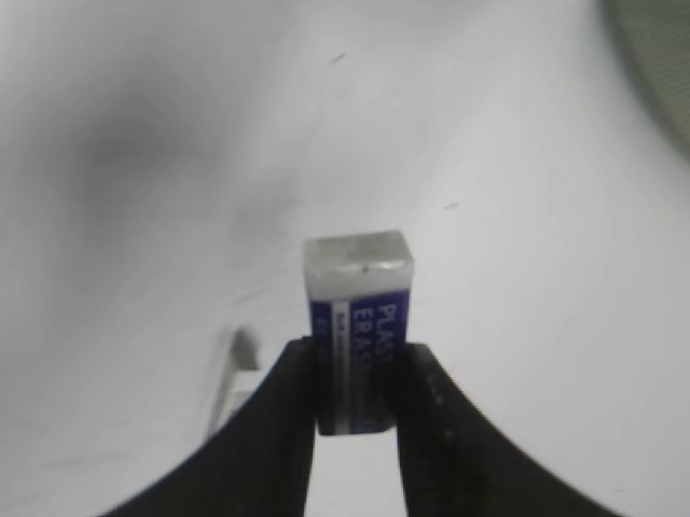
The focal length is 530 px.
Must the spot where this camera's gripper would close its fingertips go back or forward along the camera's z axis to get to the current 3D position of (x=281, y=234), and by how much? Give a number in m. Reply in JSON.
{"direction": "forward", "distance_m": 0.098}

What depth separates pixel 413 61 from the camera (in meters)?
0.21

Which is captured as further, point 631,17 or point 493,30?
point 631,17

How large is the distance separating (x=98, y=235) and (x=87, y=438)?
0.290 feet

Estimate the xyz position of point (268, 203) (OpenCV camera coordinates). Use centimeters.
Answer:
(-3.0, -1.4, 20.9)

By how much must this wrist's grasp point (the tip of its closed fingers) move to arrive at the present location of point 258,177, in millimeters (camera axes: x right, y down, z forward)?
(-36, -59, 83)

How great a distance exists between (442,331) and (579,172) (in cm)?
10.9

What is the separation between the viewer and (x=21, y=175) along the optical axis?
0.556 ft

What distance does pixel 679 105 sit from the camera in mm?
290

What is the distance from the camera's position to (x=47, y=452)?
21.0 centimetres

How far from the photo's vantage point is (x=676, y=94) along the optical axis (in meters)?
0.28

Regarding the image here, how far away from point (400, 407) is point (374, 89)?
0.448ft

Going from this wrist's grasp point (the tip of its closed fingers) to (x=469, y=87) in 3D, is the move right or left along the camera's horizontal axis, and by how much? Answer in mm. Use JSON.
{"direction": "right", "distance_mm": 51}

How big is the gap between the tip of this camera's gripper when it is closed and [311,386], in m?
0.02

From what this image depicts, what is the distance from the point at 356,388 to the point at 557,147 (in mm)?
200

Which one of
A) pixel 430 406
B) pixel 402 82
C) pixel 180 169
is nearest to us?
pixel 430 406

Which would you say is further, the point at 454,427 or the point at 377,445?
the point at 377,445

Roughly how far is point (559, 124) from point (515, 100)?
3.2 cm

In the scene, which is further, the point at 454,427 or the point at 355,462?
the point at 355,462

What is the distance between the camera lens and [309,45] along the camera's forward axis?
7.53 inches

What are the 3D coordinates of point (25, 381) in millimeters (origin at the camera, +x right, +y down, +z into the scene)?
(-117, 52, 196)

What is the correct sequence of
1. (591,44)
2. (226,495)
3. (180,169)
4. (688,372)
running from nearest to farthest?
(226,495) → (180,169) → (591,44) → (688,372)

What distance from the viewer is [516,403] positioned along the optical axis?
0.34 meters

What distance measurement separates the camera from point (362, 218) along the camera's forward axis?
23.1cm

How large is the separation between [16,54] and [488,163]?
0.19 metres

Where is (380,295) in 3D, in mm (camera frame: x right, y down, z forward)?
(7, 11, 102)

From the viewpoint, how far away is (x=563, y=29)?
0.24 meters
